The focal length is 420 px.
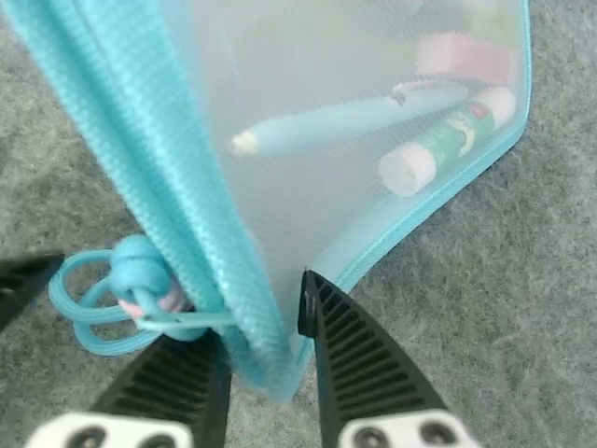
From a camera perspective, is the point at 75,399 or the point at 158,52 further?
the point at 75,399

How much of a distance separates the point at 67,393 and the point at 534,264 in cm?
24.0

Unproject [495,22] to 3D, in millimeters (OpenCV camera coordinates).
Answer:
(97, -105, 219)

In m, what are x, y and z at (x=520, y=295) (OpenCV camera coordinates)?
(0.111, 0.037, 0.222)

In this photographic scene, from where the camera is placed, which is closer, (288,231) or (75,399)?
(288,231)

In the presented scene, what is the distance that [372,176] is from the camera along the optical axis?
0.631ft

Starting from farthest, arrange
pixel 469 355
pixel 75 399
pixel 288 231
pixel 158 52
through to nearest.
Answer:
pixel 469 355 > pixel 75 399 > pixel 288 231 > pixel 158 52

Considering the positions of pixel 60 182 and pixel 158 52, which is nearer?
pixel 158 52

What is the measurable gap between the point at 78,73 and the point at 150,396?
6.1 centimetres

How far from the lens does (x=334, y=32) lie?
19.1 cm

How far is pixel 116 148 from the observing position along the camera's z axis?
3.08 inches

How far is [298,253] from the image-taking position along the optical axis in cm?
17.8

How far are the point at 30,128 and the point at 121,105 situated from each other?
0.154 m

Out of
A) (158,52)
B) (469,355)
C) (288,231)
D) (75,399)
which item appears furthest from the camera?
(469,355)

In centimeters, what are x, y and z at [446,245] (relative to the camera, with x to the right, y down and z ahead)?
(7.2, 1.1, 21.8)

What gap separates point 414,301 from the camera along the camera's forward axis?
0.215 m

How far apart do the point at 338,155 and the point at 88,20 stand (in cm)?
12.7

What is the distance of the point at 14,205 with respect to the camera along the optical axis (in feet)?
0.634

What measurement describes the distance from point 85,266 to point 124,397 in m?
0.136

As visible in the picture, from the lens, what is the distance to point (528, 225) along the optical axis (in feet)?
0.735

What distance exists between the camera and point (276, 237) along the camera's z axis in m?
0.173

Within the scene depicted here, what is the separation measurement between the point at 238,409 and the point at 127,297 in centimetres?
13.7

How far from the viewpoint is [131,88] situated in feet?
0.242
